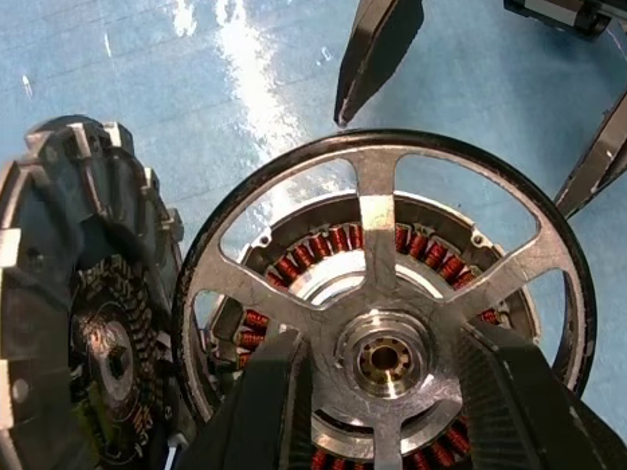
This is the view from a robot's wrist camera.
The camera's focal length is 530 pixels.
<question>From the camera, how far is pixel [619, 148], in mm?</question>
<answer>Roughly 141mm from the viewpoint.</answer>
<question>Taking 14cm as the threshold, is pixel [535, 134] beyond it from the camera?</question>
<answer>yes</answer>
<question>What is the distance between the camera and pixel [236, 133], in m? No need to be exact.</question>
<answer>Looks like 0.21m.</answer>
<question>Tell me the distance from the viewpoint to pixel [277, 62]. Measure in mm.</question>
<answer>I'd say 213mm.</answer>
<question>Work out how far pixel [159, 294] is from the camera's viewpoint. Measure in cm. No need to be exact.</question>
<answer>It's about 12cm away.</answer>
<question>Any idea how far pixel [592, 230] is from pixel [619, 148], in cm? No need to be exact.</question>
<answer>approx 5cm</answer>
